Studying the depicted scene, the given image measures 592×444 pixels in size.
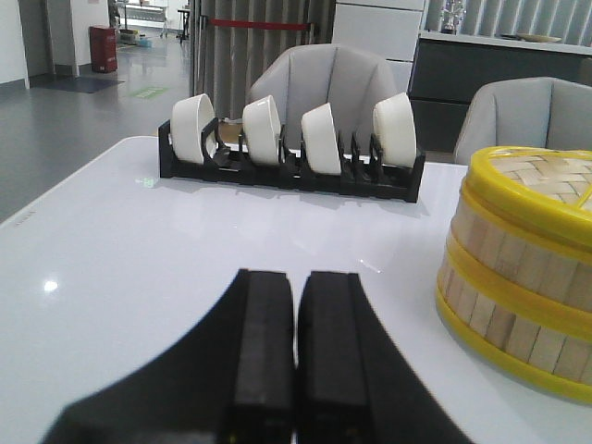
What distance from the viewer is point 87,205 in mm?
588

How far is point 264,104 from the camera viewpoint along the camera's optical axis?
712 millimetres

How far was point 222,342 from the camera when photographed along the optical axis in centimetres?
8.5

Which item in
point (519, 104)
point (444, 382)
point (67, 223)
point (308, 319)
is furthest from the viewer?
point (519, 104)

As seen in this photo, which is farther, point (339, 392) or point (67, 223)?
point (67, 223)

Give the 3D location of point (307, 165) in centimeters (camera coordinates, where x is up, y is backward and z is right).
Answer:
(5.7, -71.1, 1.7)

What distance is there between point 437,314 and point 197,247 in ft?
0.876

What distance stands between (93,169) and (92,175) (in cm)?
2.7

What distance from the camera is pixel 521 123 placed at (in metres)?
1.049

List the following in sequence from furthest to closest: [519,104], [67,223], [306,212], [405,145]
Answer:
[519,104]
[405,145]
[306,212]
[67,223]

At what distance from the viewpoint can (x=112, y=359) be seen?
1.145 feet

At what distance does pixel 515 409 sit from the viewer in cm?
34.0

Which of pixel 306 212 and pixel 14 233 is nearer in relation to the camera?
pixel 14 233

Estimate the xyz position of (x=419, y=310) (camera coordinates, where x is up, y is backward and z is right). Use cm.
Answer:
(-10.6, -44.4, 12.0)

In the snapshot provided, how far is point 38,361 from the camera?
341 mm

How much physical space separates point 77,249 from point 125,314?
133 millimetres

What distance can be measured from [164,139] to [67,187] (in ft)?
0.491

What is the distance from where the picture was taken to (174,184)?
2.243ft

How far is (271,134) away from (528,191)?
415 millimetres

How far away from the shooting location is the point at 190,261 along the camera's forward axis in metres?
0.490

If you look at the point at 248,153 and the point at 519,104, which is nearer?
the point at 248,153

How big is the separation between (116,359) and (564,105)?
1074mm

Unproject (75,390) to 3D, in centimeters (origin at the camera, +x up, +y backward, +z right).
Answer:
(-13.2, -31.9, -15.5)
